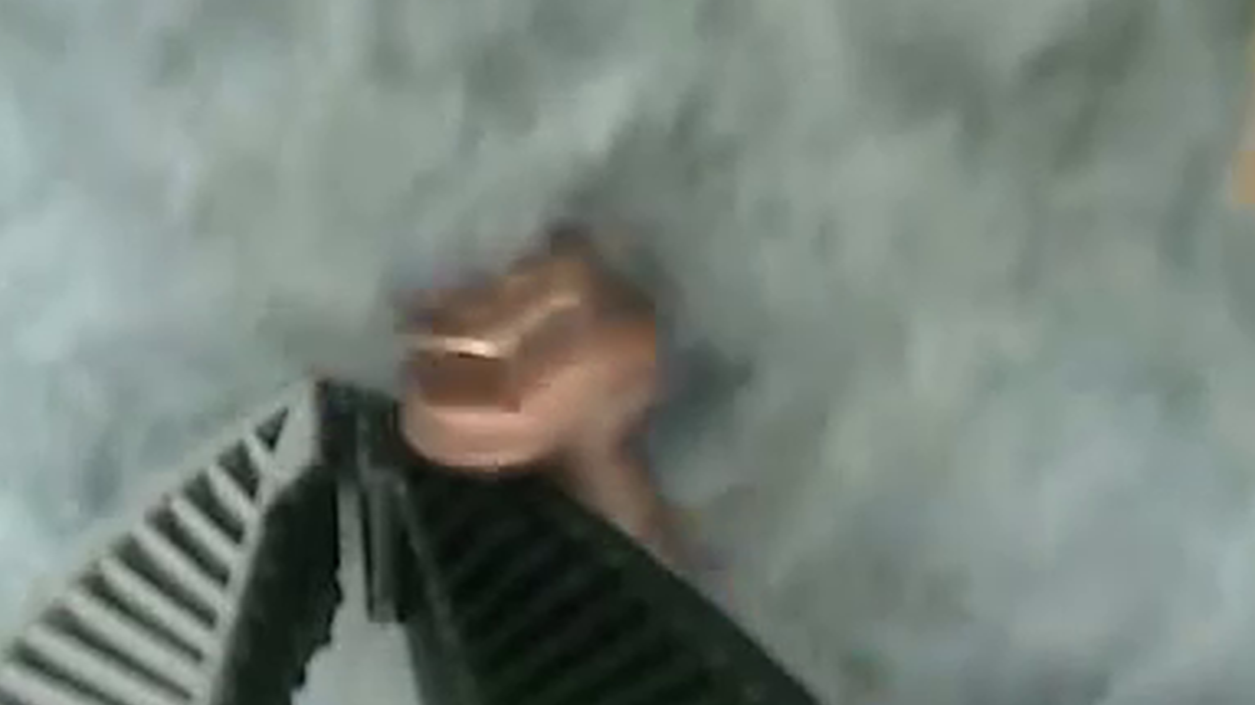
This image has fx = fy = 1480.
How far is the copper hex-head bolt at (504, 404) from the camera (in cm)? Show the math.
Real size ≈ 1.9 cm
Opposite edges: (403, 412), (654, 394)
Size in the image = √((654 - 403)² + (412 - 394)²) = 252 px
Distance = focal length × real size / size in the image = 1480 × 1.9 / 252 = 11.2 cm
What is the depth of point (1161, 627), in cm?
13.0
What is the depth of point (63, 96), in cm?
10.7
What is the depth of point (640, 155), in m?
0.110
